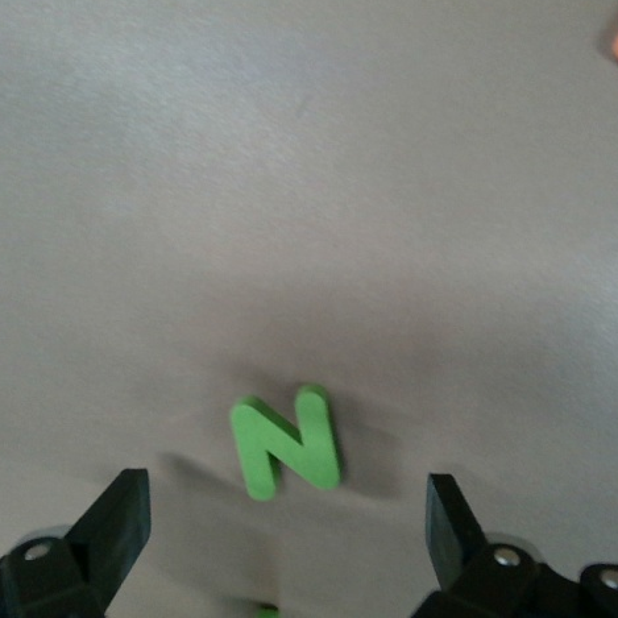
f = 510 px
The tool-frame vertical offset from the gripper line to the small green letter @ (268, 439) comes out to 22 mm up.
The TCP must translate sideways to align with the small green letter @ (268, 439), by 6 mm to the left.
